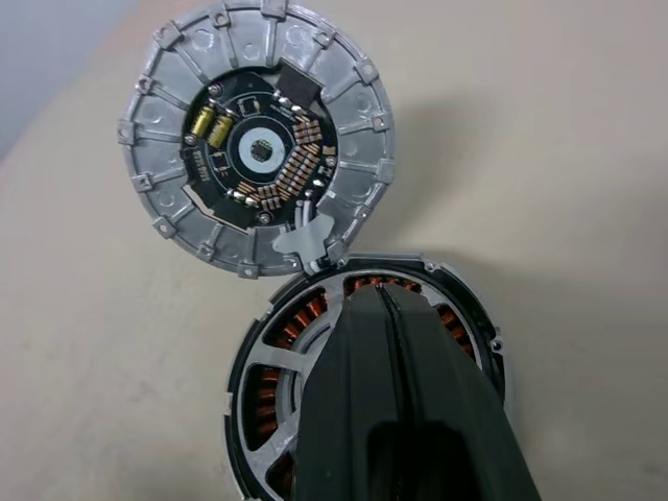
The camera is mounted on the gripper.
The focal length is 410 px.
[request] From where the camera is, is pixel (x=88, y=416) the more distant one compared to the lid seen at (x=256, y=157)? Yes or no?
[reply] yes
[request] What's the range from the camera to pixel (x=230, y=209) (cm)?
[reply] It's about 14.4cm away.
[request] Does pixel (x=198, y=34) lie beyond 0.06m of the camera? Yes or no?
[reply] yes
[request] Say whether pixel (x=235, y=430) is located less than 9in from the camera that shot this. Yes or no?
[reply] yes
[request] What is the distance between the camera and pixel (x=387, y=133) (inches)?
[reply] 5.3in or so.
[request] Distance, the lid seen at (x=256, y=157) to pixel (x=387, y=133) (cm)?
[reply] They're about 4.4cm apart.
